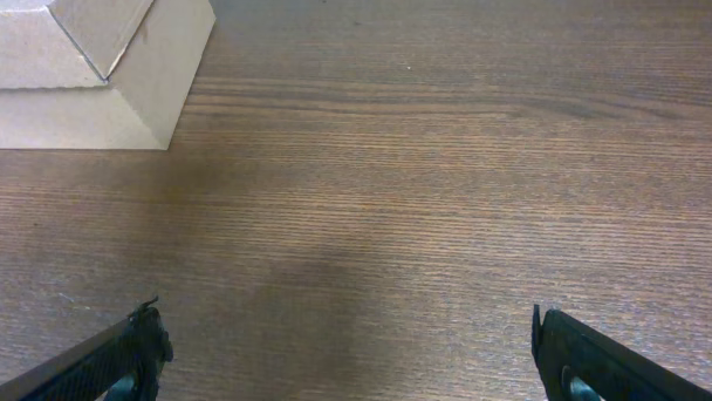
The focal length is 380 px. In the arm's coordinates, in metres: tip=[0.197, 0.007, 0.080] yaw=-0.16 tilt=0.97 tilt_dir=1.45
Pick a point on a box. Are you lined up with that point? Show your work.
Box: at (83, 90)
Where the gripper would land if lowered straight down: (363, 369)
Offset right in the picture ≈ -0.145 m
Offset up in the picture ≈ 0.127 m
Picture right, in the arm's axes = (cos(yaw), sin(yaw)) = (cos(-0.16), sin(-0.16)) = (0.987, -0.159)
Picture up, in the arm's axes = (-sin(yaw), cos(yaw)) = (0.159, 0.987)
Move = offset right · picture right + offset up · picture up = -0.145 · (0.987, -0.159) + 0.127 · (0.159, 0.987) = (-0.123, 0.148) m
Goal = tip + move = (0.197, 0.007) + (-0.123, 0.148) = (0.074, 0.155) m
Length of the move = √((-0.123)² + 0.148²) = 0.192 m
Lined up (within 0.02 m)? 0.192 ≥ 0.02, so no
